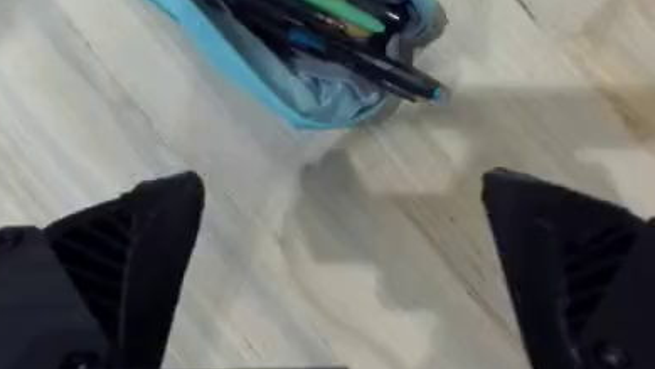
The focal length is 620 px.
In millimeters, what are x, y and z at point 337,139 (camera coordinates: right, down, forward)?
(6, -29, 389)

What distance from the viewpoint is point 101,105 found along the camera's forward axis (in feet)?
1.36

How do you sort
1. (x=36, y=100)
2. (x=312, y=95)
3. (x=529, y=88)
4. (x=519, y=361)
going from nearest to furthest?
1. (x=312, y=95)
2. (x=529, y=88)
3. (x=519, y=361)
4. (x=36, y=100)

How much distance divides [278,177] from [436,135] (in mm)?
105

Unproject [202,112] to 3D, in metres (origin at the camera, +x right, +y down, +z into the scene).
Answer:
(-0.081, -0.048, 0.402)

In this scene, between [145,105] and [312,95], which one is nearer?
[312,95]

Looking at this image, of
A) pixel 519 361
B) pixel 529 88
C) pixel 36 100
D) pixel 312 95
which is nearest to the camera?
pixel 312 95

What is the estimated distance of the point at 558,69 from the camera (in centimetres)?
35.9

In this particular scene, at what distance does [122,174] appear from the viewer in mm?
419

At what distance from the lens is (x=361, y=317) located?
0.40 m

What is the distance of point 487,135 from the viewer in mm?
372

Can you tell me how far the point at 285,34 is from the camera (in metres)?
0.35

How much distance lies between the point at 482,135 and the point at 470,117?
0.01 meters

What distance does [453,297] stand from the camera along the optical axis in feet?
1.28

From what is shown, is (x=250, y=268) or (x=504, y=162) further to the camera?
(x=250, y=268)

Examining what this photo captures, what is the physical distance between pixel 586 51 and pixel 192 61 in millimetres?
244

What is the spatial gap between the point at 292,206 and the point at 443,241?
9.9 centimetres

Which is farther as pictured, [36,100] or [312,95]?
[36,100]

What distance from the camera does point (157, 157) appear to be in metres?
0.41

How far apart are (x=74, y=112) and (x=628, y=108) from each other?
1.158ft

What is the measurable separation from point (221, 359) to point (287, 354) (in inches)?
1.82

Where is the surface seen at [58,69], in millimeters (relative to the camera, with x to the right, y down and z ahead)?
(-182, -78, 416)

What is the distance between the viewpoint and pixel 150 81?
405mm
